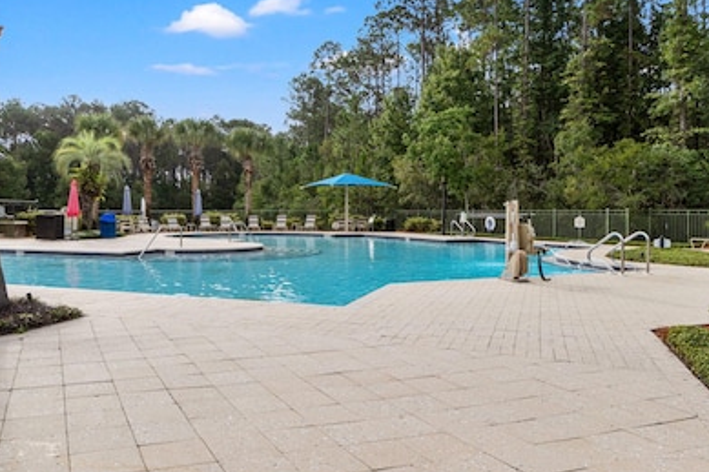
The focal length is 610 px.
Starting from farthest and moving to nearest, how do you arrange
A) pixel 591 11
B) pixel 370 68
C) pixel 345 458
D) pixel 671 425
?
pixel 370 68, pixel 591 11, pixel 671 425, pixel 345 458

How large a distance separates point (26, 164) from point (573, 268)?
94.3 ft

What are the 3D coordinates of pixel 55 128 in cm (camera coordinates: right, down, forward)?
(-1953, -702, 3756)

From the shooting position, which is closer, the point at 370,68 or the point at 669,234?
the point at 669,234

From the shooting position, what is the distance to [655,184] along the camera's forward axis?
61.3 feet

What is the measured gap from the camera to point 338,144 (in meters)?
29.9

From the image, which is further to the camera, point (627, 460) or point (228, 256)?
point (228, 256)

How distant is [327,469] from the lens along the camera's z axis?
8.95 ft

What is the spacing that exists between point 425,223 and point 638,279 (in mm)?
13064

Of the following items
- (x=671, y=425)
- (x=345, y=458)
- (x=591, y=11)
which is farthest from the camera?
(x=591, y=11)

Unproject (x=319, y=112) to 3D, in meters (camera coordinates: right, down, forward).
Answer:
(-2.21, -7.66, 37.13)

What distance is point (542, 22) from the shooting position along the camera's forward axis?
2483 cm

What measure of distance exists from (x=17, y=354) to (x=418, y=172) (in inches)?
781

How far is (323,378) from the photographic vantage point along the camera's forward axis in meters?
4.20

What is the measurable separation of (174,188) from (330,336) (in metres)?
31.0

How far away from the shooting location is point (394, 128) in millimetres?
26513

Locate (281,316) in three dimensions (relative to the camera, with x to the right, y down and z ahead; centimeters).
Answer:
(-79, 85, 646)

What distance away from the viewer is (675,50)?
62.9ft

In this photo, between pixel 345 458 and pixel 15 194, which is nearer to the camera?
pixel 345 458

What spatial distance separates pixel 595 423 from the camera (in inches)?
138

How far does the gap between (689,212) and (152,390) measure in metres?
17.2

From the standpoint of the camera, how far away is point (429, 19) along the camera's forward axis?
1140 inches

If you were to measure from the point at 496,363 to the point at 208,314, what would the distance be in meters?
3.15
